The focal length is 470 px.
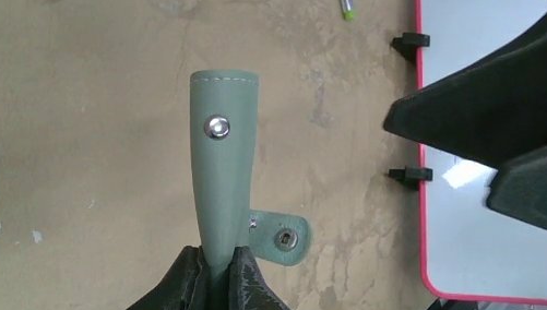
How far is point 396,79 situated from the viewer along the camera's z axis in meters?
0.55

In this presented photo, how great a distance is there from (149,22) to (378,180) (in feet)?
0.94

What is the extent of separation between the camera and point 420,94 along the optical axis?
0.20 m

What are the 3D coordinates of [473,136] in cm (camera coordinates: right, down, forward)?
(8.7, -0.8, 21.0)

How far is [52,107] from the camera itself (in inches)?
10.68

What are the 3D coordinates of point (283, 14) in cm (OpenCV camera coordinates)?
(0.8, -12.4, 42.3)

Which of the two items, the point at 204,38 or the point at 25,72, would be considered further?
the point at 204,38

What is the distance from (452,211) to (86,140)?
37.0cm

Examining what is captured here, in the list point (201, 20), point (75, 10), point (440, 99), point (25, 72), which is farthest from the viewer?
point (201, 20)

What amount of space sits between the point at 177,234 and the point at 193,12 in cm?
16.5

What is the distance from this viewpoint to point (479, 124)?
0.684 feet

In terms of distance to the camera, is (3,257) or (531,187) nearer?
(531,187)

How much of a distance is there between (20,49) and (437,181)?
0.40 m

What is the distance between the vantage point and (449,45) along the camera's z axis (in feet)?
1.78

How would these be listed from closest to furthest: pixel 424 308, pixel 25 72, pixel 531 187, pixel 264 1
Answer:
pixel 531 187 < pixel 25 72 < pixel 264 1 < pixel 424 308

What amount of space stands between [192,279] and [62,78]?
0.709ft

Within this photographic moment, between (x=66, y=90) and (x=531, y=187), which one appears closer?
(x=531, y=187)

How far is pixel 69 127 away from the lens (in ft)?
0.91

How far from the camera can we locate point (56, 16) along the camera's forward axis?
0.918ft

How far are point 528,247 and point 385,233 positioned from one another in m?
0.14

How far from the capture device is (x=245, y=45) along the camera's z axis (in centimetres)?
38.7

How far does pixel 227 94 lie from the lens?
0.412 feet

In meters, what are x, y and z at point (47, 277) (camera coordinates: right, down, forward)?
(-0.129, 0.070, 0.257)
